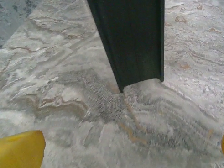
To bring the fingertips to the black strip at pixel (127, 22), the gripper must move 0.3 centimetres to the left, 5.1 centimetres up and 5.0 centimetres forward.
